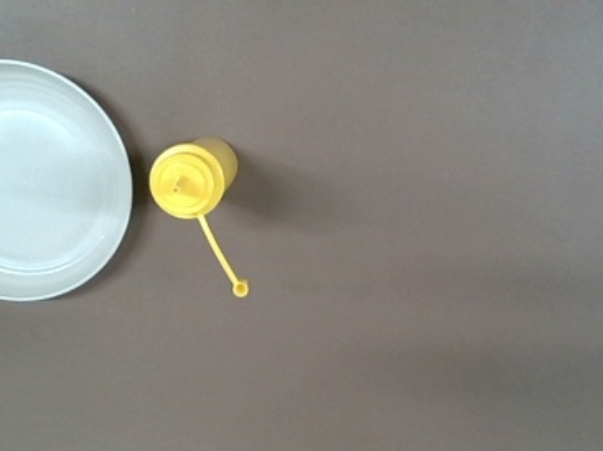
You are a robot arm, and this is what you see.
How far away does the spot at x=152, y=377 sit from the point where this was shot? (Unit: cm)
Around 58.0 cm

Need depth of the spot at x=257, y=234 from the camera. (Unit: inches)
Around 21.9 in

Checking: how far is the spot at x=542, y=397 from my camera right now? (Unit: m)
Around 0.591 m

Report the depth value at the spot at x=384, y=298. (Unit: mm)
Around 569 mm

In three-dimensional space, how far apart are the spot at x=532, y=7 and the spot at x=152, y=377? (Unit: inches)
Around 18.1 in

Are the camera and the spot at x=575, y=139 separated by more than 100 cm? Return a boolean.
False

